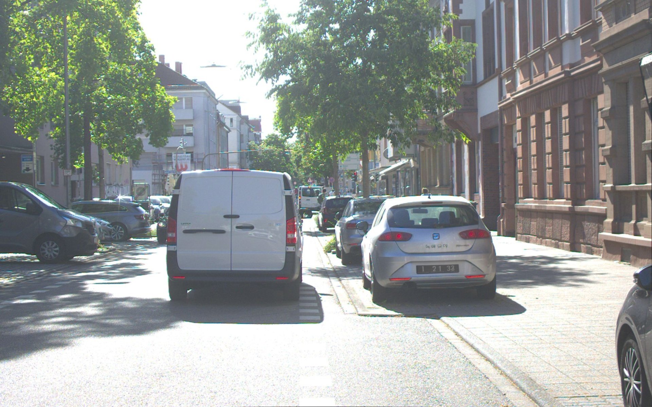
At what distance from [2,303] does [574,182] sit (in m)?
16.0

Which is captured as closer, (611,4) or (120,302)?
(120,302)

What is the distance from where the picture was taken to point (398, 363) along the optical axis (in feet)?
34.0

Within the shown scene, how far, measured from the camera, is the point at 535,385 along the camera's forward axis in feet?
29.7

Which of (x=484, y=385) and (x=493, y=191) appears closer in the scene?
(x=484, y=385)

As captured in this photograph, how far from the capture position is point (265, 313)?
1506cm

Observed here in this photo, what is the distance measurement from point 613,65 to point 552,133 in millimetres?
6342

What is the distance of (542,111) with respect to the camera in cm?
3115

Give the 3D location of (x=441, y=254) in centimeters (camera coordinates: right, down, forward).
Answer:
(159, 74, 1561)

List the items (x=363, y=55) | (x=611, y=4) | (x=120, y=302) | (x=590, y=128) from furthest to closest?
(x=363, y=55) > (x=590, y=128) > (x=611, y=4) > (x=120, y=302)

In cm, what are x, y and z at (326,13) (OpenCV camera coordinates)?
(7, -479, 3016)

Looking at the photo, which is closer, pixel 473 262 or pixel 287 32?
pixel 473 262

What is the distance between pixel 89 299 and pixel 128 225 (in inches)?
975

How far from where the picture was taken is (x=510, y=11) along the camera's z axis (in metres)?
36.3

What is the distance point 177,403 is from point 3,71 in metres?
27.1

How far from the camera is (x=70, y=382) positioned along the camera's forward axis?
30.5ft

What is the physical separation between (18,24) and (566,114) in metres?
14.6

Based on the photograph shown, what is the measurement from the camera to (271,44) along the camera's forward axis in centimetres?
3160

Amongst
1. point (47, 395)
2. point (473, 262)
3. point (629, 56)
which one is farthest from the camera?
point (629, 56)

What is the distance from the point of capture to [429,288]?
51.3 ft

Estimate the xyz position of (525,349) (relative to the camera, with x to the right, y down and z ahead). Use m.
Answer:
(1.93, 1.43, 11.17)

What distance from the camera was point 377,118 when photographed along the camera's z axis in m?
28.8

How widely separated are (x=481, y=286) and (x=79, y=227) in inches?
557
